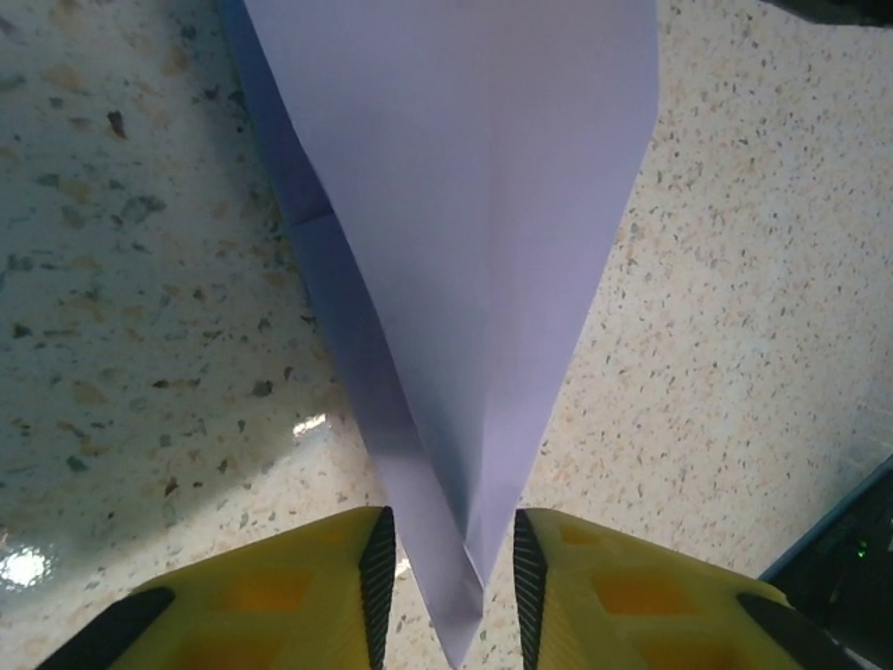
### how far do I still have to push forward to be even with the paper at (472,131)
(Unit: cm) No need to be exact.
4 cm.

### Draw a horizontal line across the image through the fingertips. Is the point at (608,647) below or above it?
Below.

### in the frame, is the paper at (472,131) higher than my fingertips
Yes.

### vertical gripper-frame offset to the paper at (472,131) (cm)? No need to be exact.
Up by 6 cm.

